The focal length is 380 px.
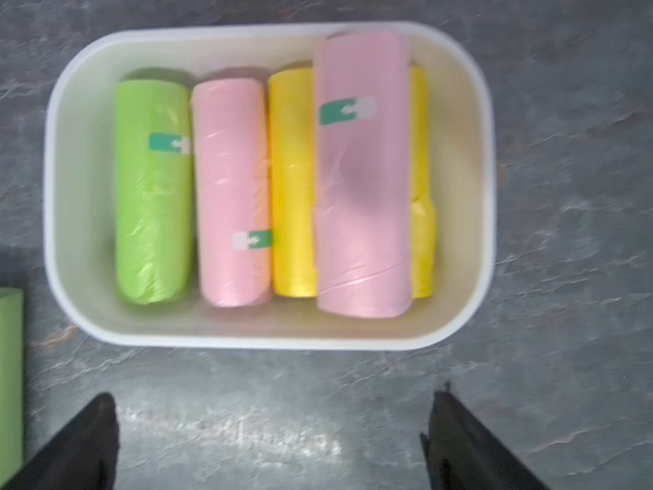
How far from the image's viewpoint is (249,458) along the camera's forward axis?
0.281 meters

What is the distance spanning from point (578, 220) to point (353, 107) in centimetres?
19.8

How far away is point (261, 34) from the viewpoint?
19.5 centimetres

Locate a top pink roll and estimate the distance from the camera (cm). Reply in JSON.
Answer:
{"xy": [363, 177], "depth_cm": 18.5}

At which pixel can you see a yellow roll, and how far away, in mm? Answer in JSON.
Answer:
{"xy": [290, 189], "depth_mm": 221}

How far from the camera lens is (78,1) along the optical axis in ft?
0.795

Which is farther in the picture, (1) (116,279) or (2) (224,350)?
(2) (224,350)

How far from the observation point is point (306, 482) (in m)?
0.287

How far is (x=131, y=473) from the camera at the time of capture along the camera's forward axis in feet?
0.894

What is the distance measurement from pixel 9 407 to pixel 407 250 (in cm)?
27.3

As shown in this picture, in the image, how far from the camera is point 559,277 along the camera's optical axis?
29.5 centimetres

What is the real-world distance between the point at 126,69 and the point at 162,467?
0.258 metres

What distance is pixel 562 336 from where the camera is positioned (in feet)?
0.979

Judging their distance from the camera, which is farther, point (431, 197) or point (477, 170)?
point (431, 197)

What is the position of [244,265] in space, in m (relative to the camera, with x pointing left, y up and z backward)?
(0.049, -0.010, -0.218)

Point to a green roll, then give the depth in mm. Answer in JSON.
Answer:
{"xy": [153, 201], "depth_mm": 214}

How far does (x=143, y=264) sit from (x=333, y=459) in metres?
0.185

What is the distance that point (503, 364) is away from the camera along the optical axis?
29.5 centimetres

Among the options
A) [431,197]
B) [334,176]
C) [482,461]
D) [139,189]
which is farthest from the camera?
[431,197]

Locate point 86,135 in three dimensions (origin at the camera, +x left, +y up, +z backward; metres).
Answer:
(0.155, 0.065, -0.218)
